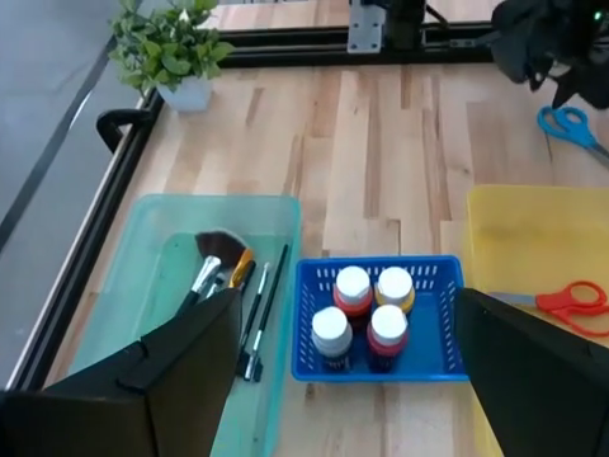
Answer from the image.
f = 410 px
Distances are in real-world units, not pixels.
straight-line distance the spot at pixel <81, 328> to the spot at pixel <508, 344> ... 47.4 cm.
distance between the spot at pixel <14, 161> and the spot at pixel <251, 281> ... 198.8 cm.
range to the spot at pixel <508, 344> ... 8.1 cm.
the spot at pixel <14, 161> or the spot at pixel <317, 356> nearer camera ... The spot at pixel <317, 356>.
